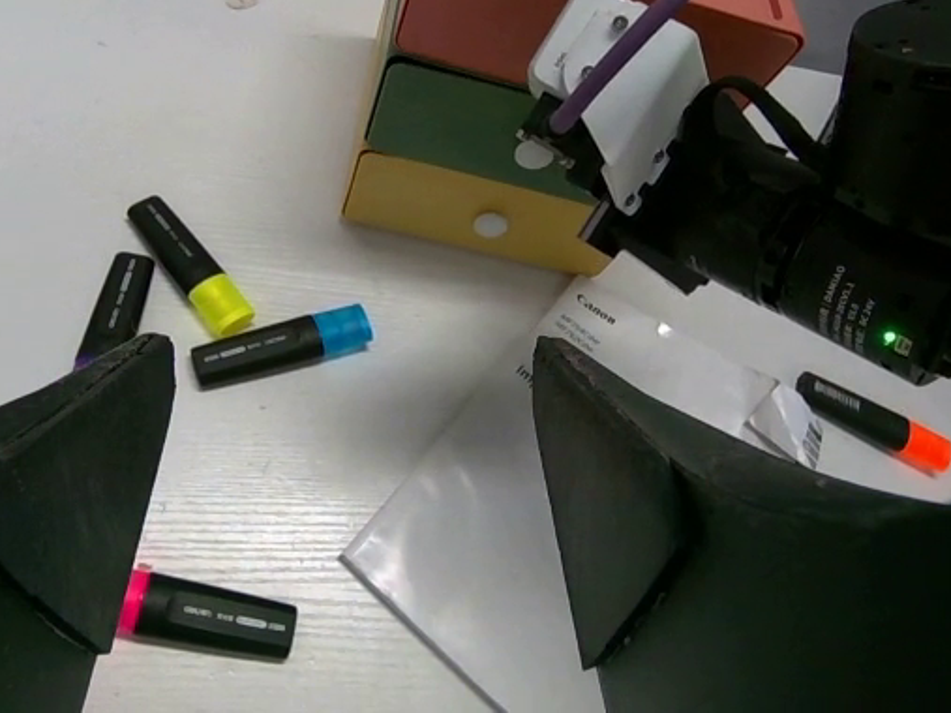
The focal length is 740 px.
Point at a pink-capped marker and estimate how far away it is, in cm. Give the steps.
Location: (207, 614)
Edge pixels: (202, 650), (213, 586)
Size in the image = sqrt((213 - 202)^2 + (650 - 586)^2) = 65 px
True size: about 2.8 cm
Distance from the camera = focal length * true size / size in the image = 740 * 2.8 / 65 = 31.9 cm
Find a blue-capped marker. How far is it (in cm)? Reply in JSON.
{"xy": [282, 346], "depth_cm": 42.2}
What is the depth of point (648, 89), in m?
0.254
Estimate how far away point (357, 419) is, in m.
0.425
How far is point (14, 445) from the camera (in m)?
0.088
